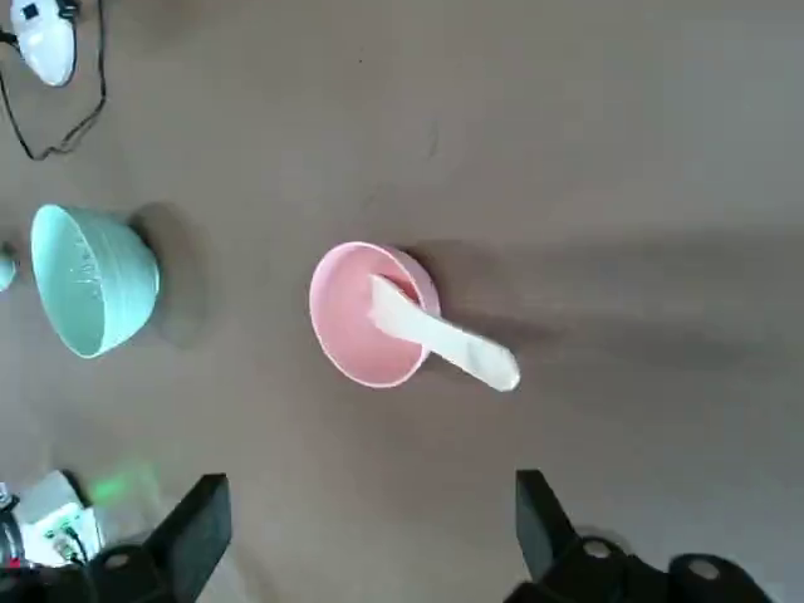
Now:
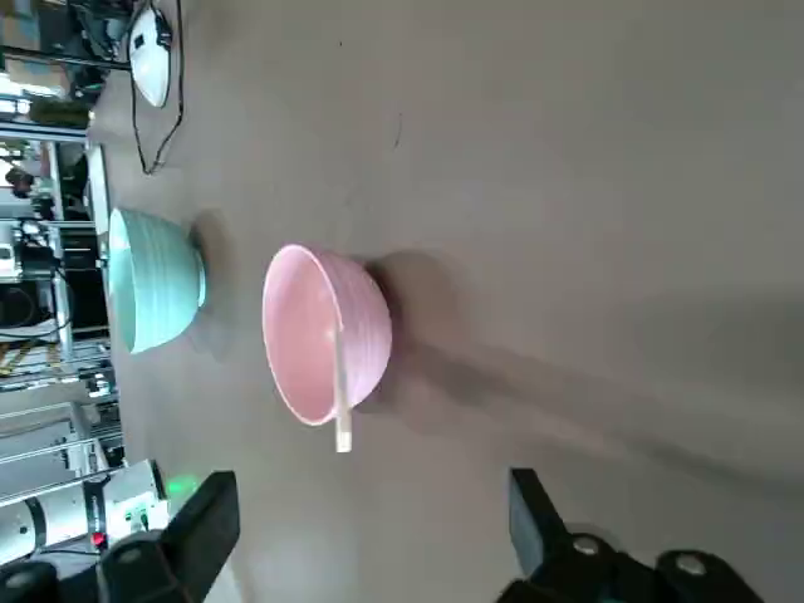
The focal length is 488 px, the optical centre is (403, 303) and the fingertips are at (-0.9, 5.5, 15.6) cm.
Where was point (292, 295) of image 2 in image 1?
[344, 284]
